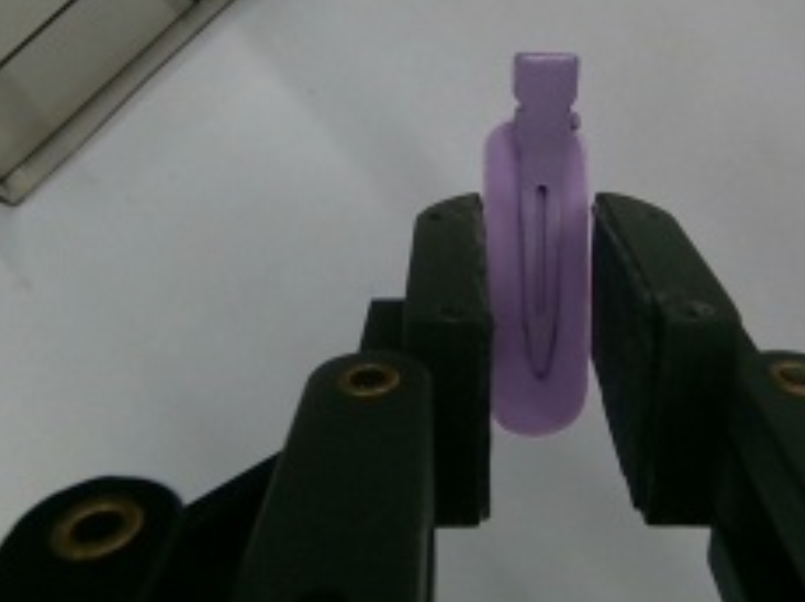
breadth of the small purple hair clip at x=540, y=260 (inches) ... 0.5
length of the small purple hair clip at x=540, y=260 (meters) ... 0.048
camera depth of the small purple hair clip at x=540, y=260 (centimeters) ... 9.5
